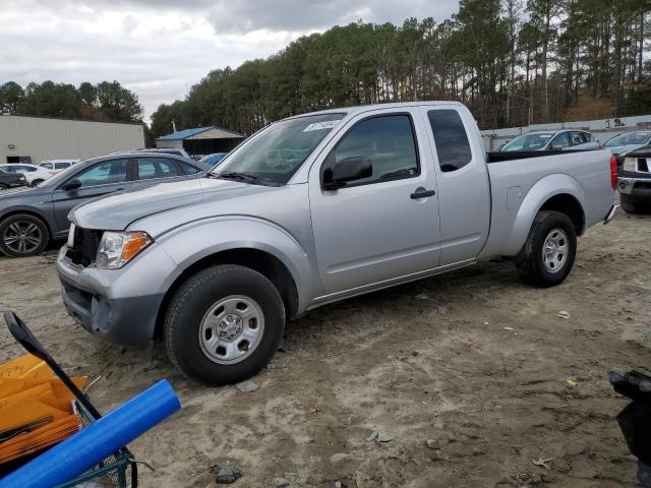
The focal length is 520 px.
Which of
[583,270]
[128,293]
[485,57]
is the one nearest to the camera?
[128,293]

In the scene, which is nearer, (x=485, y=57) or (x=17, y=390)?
(x=17, y=390)

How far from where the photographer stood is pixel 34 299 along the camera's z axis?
5945 millimetres

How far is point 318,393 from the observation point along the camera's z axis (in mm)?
3381

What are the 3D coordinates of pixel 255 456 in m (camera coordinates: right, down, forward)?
(-0.37, 1.12, 2.75)

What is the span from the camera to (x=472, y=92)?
2373 inches

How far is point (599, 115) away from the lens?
47.5 m

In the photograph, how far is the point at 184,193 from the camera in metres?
3.73

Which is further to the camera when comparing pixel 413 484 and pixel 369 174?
pixel 369 174

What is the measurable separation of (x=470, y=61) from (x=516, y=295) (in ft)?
188

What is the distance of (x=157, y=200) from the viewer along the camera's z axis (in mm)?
3580

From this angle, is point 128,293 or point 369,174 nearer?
point 128,293

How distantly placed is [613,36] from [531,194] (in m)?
52.8

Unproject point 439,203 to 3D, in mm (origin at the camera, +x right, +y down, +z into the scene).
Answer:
(958, -336, 4367)

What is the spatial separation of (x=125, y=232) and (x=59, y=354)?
1.63 meters

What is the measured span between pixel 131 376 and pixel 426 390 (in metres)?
2.08

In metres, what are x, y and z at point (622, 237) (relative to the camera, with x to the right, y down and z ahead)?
(4.44, -0.10, 7.81)

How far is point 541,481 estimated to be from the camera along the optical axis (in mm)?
2473

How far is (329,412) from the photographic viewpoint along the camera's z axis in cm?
315

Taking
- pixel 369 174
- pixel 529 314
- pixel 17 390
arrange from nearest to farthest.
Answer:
pixel 17 390 < pixel 369 174 < pixel 529 314

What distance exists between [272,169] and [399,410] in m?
2.07

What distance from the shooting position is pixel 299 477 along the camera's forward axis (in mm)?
2570

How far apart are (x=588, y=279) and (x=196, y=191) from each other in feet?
14.1
